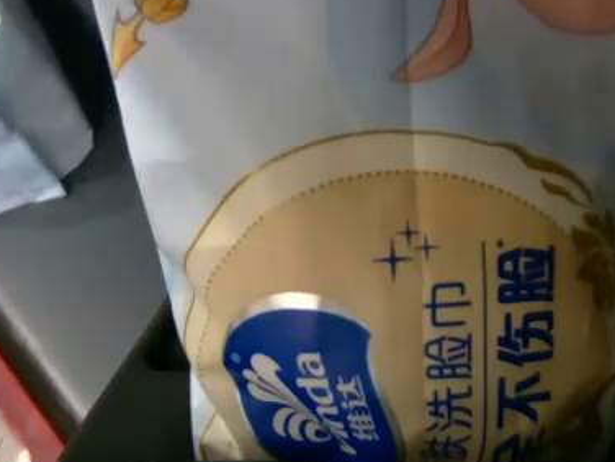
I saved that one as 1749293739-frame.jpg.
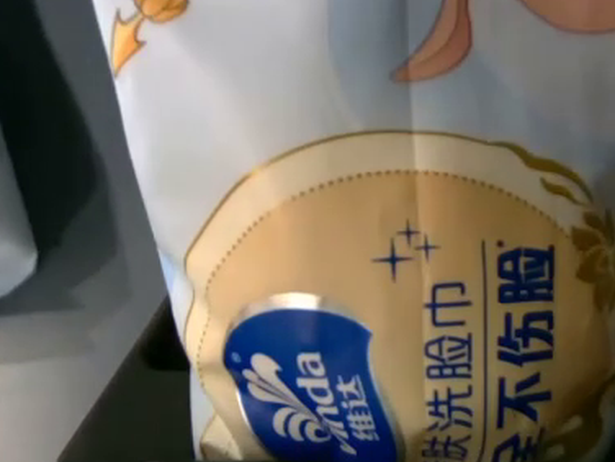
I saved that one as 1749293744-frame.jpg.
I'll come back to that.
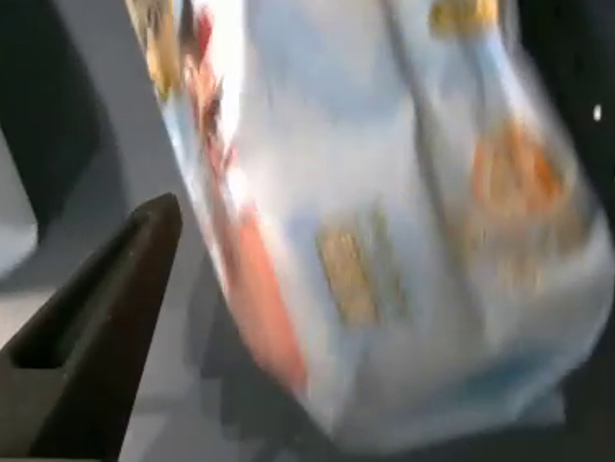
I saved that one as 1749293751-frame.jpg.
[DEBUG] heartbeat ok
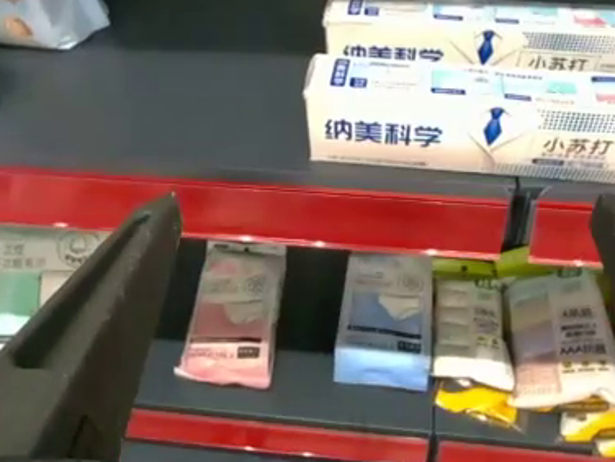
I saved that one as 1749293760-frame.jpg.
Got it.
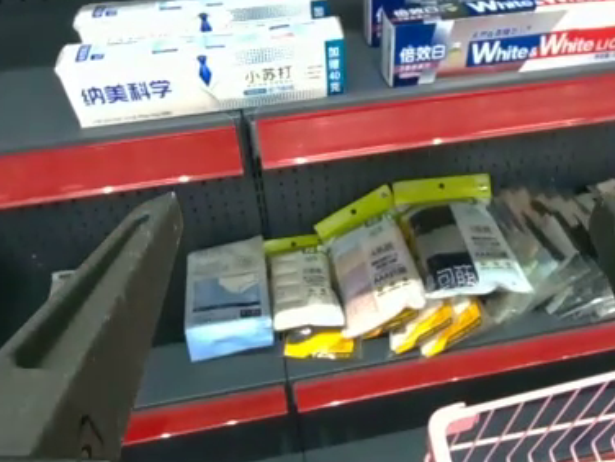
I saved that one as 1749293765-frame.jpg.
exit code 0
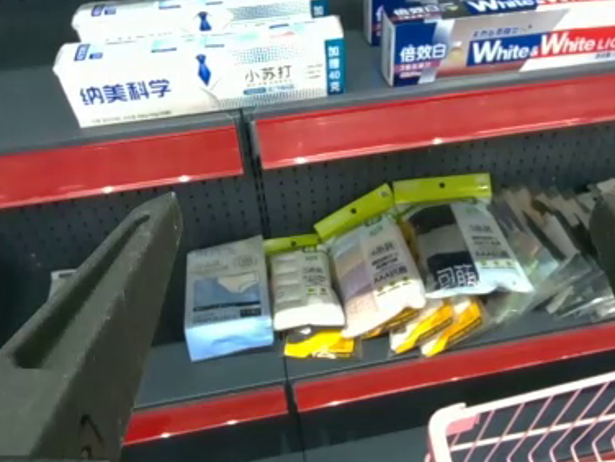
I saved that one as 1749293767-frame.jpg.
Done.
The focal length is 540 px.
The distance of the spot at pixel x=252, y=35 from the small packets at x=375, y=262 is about 16.6 in.
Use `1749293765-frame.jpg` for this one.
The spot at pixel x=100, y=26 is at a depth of 18.4 in.
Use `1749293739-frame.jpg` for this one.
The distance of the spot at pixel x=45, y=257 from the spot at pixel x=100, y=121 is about 2.5 in.
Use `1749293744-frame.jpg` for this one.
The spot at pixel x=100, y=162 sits 8.2 in from the camera.
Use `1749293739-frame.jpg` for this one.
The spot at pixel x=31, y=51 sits 7.0 in from the camera.
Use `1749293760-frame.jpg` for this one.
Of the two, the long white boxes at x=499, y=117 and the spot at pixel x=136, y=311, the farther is the long white boxes at x=499, y=117.
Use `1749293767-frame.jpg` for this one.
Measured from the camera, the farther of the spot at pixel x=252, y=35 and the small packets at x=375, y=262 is the small packets at x=375, y=262.
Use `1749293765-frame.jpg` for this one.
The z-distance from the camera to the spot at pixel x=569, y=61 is 18.0 in.
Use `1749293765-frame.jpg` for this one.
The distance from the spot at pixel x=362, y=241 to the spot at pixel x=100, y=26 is 18.1 in.
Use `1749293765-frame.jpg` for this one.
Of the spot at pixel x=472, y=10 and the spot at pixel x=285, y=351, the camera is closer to the spot at pixel x=472, y=10.
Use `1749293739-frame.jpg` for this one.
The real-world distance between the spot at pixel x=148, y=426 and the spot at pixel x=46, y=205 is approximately 7.3 in.
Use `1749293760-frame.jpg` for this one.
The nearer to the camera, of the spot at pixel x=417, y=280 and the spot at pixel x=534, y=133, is the spot at pixel x=534, y=133.
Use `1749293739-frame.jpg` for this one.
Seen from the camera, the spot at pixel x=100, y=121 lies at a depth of 9.8 in.
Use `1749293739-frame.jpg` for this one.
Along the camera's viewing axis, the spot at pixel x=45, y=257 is 9.2 in out.
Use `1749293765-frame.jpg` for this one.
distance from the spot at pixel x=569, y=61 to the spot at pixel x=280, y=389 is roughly 20.4 in
